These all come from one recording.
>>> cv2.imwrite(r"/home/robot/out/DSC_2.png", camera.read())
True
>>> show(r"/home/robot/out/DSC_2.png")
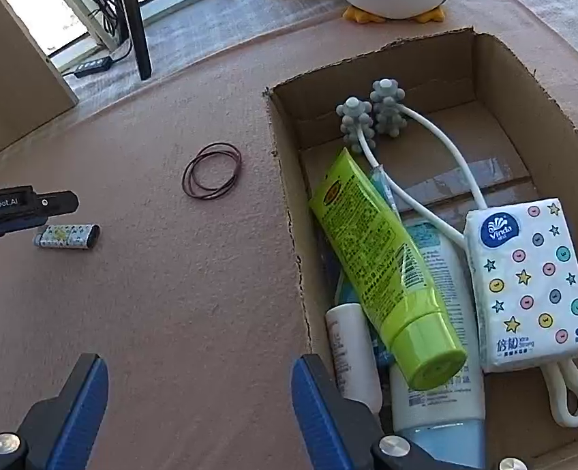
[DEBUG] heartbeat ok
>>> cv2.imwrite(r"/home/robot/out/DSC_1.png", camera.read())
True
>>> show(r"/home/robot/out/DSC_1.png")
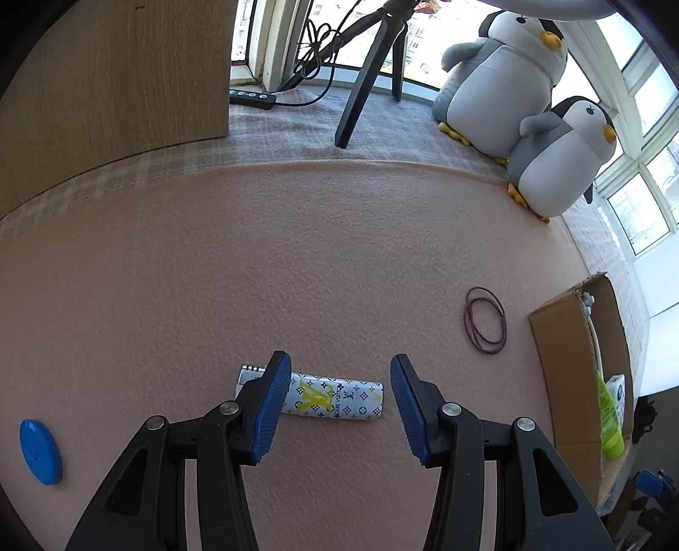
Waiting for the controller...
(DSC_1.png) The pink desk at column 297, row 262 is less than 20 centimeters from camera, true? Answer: yes
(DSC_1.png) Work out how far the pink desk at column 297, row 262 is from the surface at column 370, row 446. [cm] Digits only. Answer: 12.7
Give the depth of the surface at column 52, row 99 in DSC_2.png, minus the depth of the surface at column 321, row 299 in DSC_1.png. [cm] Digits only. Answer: 30.6
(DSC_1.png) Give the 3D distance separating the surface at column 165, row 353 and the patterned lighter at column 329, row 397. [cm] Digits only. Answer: 10.0
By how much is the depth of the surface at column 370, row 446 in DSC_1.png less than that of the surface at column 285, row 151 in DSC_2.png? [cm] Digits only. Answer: 12.5
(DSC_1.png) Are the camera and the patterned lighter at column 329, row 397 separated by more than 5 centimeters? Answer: yes
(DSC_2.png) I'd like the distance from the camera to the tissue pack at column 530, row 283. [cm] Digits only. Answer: 16.7
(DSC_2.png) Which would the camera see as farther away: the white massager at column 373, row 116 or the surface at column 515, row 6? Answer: surface at column 515, row 6
